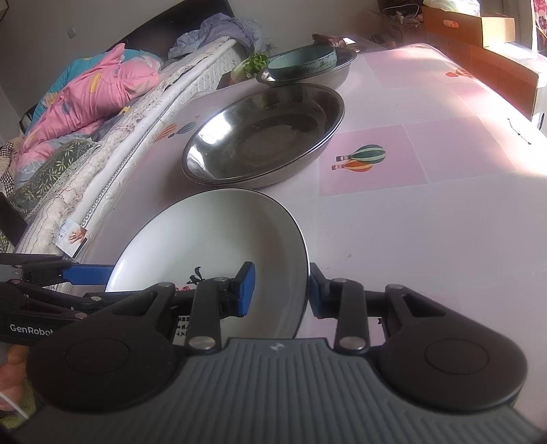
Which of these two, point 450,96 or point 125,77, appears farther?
point 125,77

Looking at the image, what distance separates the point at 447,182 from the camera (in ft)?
0.60

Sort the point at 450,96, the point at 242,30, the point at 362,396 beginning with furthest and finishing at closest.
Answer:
the point at 242,30 > the point at 450,96 > the point at 362,396

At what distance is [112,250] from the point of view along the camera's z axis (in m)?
0.28

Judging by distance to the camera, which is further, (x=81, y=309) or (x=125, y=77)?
(x=125, y=77)

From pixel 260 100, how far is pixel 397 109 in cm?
18.2

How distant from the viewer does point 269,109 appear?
32.8 cm

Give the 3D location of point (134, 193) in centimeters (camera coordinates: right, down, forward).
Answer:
(-22.0, -2.5, 35.3)

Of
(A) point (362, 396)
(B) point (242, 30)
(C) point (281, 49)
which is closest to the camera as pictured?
(A) point (362, 396)

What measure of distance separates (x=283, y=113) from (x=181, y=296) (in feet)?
0.94

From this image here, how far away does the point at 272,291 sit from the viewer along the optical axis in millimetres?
144

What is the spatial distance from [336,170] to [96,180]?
46.9cm

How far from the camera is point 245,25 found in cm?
126.3

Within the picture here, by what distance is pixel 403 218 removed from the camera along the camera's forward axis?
7.02 inches

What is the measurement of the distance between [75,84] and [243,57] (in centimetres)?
112.3

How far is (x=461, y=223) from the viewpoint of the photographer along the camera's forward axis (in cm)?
15.6

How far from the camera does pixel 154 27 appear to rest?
140.4 centimetres

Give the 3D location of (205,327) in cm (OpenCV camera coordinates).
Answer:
(-2.0, 3.2, 6.3)

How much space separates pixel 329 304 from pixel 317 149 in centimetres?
15.0

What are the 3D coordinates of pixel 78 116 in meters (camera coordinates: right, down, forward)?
(-0.704, -0.328, 0.657)

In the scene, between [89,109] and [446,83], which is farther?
[89,109]

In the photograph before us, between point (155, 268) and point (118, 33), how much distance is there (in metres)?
2.29

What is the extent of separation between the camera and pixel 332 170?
0.784ft
